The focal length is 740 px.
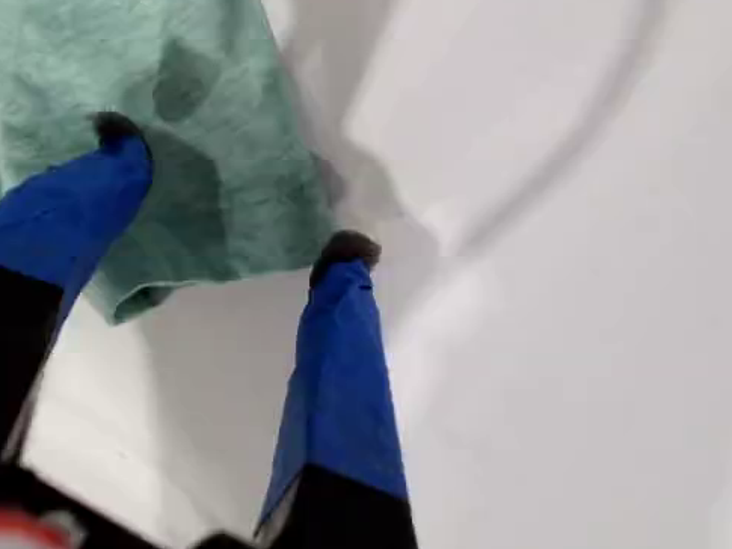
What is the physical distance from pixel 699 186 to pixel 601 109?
0.088ft

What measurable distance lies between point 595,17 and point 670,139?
0.097 feet

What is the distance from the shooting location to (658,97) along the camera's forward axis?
0.155 metres

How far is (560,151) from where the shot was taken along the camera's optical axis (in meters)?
0.162

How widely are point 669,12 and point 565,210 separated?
0.141 feet

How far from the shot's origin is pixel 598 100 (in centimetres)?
15.7

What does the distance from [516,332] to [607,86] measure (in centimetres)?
6.1

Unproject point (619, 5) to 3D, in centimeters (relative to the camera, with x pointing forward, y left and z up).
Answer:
(14.8, -4.8, 5.1)

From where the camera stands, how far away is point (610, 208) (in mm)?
167

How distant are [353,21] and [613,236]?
73 millimetres

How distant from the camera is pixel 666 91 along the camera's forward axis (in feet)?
0.506

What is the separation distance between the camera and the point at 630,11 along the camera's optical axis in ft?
0.487

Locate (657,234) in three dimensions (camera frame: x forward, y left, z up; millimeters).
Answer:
(168, -63, 9)

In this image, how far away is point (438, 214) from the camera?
0.567 ft

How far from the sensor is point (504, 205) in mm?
170

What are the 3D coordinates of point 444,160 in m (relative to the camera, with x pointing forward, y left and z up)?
(0.167, -0.017, 0.025)

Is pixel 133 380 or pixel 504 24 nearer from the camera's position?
pixel 504 24

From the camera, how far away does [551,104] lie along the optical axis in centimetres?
15.8

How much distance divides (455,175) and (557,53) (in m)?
0.032
